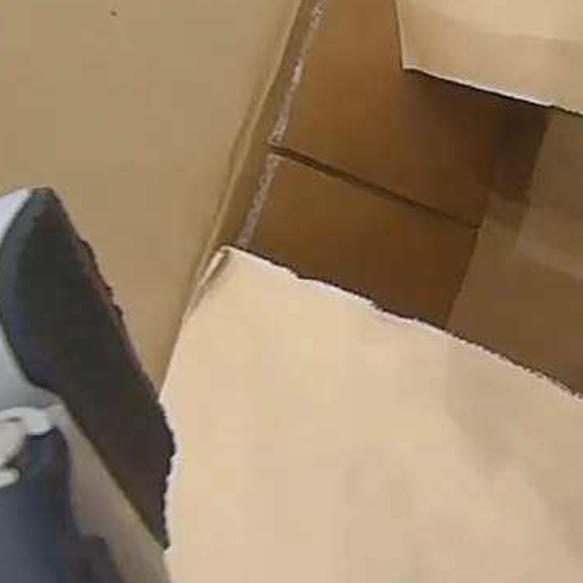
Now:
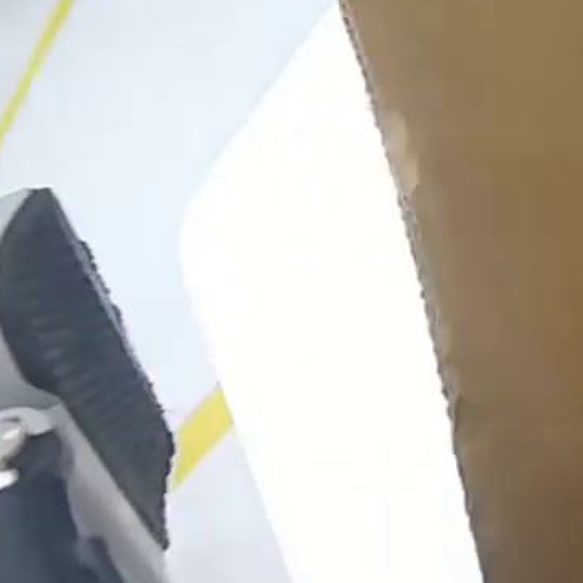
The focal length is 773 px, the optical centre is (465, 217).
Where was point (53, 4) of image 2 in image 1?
out of view
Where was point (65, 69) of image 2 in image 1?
out of view
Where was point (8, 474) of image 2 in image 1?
on the gripper
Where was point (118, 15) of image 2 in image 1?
out of view
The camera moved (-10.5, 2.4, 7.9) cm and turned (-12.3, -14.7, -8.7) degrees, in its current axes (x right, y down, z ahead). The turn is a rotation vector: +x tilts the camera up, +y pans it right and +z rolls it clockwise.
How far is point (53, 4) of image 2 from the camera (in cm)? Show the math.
Match in image 1: out of view, so can't triangulate
Estimated depth ≈ 230.1 cm
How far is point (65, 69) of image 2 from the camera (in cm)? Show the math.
Match in image 1: out of view, so can't triangulate
Estimated depth ≈ 220.6 cm
